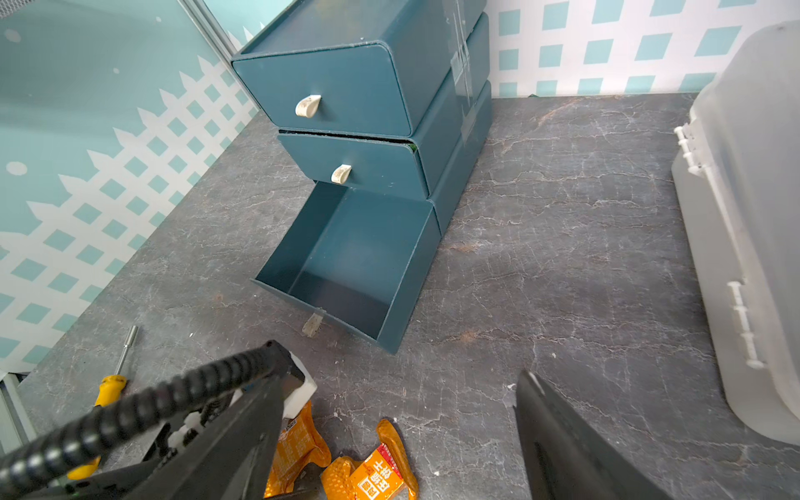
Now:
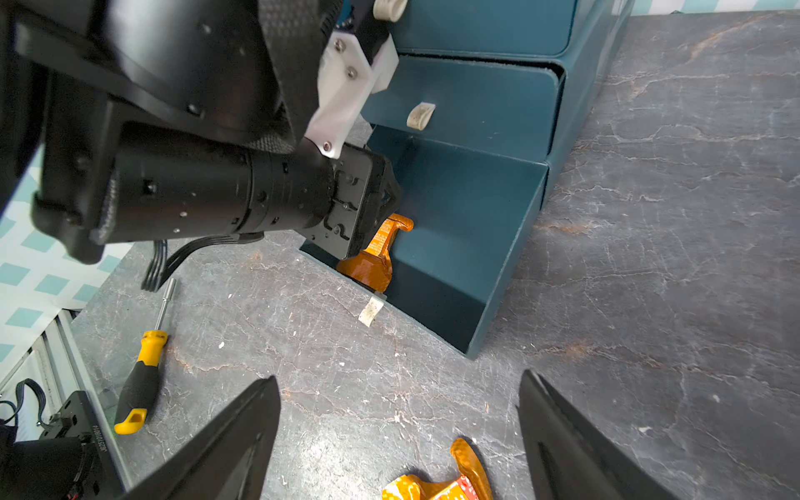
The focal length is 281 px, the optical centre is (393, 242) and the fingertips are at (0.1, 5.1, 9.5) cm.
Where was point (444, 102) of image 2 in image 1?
[356, 164]
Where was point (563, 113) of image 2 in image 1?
[431, 169]
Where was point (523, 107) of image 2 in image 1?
[401, 166]
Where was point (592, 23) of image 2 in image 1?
[433, 113]
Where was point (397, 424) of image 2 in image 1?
[336, 419]
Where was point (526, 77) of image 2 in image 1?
[395, 149]
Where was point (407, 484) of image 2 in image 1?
[341, 463]
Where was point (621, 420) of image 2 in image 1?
[496, 382]
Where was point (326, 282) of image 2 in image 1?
[279, 311]
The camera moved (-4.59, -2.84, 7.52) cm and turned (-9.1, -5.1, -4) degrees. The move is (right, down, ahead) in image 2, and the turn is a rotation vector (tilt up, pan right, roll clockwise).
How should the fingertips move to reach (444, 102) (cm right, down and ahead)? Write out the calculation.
Same point in image 1: (356, 164)
Lens distortion: small
With the camera's turn undone = (356, 164) rotated by (9.1, 5.1, 4) degrees = (387, 112)
Parallax in x = 387 - 444 = -57 px
Pixels from centre = 387 - 393 = -6 px
Depth = (focal length * move right - pixels from centre * move ahead) / parallax = (281 * (-4.59) - (-6) * 7.52) / (-57) = (-1289.79 - (-45.12)) / (-57) = -1244.67 / (-57) = 21.8 cm
Right of the camera ~ 3.9 cm
Down from the camera ~ -10.1 cm
Offset = (right, down, depth) - fingertips = (3.9, -10.1, 21.8) - (0.1, 5.1, 9.5) = (3.8, -15.2, 12.3) cm
Would the fingertips close on that exact spot? no
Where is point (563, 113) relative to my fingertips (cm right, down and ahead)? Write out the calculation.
Same point in image 1: (431, 169)
Lens distortion: small
With the camera's turn undone = (431, 169) rotated by (9.1, 5.1, 4) degrees = (467, 121)
Parallax in x = 467 - 563 = -96 px
Pixels from centre = 467 - 393 = 74 px
Depth = (focal length * move right - pixels from centre * move ahead) / parallax = (281 * (-4.59) - 74 * 7.52) / (-96) = (-1289.79 - 556.48) / (-96) = -1846.27 / (-96) = 19.2 cm
Right of the camera ~ 11.6 cm
Down from the camera ~ -8.2 cm
Offset = (right, down, depth) - fingertips = (11.6, -8.2, 19.2) - (0.1, 5.1, 9.5) = (11.5, -13.3, 9.7) cm
Would the fingertips close on that exact spot? no
